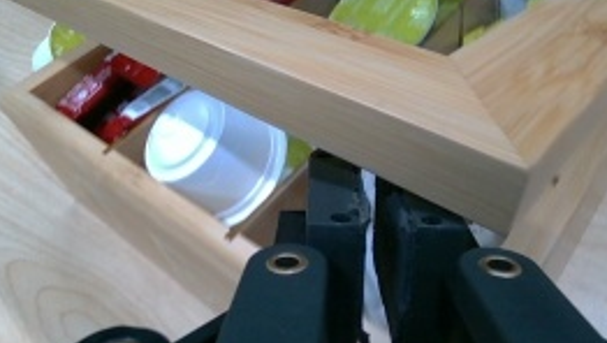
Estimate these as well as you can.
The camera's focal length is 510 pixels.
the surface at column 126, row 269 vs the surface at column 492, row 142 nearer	the surface at column 492, row 142
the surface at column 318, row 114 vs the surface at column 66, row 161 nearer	the surface at column 318, row 114
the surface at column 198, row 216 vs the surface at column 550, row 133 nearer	the surface at column 550, row 133
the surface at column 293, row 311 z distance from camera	0.061 m
